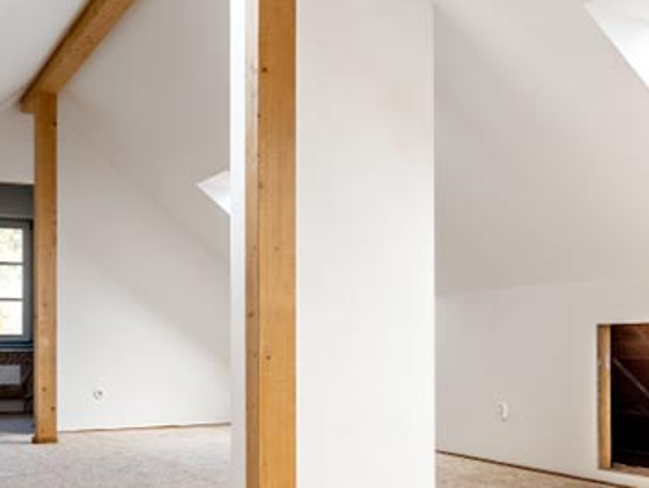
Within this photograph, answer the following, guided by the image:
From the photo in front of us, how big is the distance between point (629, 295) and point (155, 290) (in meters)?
5.53

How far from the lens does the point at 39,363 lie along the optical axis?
9.29 metres

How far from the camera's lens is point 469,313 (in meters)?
7.57

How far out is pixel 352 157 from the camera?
485 centimetres

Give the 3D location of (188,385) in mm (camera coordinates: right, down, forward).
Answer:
(-1247, 1308, 10590)

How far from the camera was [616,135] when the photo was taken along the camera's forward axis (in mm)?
5009

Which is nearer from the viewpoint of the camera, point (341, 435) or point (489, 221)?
point (341, 435)

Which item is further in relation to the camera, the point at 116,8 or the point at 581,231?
the point at 116,8

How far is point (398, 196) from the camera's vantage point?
4953 mm

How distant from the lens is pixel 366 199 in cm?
488

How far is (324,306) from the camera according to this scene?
4.75m

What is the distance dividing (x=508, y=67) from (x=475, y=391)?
114 inches

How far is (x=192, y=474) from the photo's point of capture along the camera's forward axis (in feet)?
22.8

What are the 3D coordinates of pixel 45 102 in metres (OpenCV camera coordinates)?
(-2.33, -1.20, 9.56)

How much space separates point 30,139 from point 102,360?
6.92ft

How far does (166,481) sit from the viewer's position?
6620 millimetres

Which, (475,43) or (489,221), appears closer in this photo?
(475,43)

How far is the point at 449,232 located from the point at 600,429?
1.58m

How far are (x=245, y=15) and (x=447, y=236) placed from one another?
2.97 metres

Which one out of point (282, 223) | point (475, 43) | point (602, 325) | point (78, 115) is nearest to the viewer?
point (282, 223)

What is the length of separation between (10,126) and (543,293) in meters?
5.64

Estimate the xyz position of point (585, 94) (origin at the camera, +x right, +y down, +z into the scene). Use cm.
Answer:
(118, -67, 491)

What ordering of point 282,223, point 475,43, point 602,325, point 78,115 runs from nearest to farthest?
1. point 282,223
2. point 475,43
3. point 602,325
4. point 78,115
